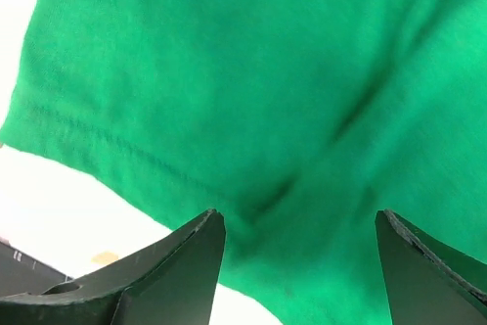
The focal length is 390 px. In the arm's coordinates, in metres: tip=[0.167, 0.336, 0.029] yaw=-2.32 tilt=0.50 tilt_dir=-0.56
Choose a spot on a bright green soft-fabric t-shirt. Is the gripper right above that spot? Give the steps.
Bright green soft-fabric t-shirt: pixel (301, 82)
Where the gripper would land: (302, 201)
Gap right in the image ≈ 0.000 m
Gap up in the image ≈ 0.050 m
Image right, in the arm's axes = (cos(yaw), sin(yaw)) = (cos(-2.32), sin(-2.32)) = (-0.681, -0.732)
Image up, in the arm's axes = (-sin(yaw), cos(yaw)) = (0.732, -0.681)
Move = gap right × image right + gap up × image up = 0.000 × (-0.681, -0.732) + 0.050 × (0.732, -0.681) = (0.037, -0.034) m
Goal = tip + move = (0.167, 0.336) + (0.037, -0.034) = (0.204, 0.302) m
Distance to move = √(0.037² + (-0.034)²) = 0.050 m
Lined up (within 0.02 m)? 0.050 ≥ 0.02, so no
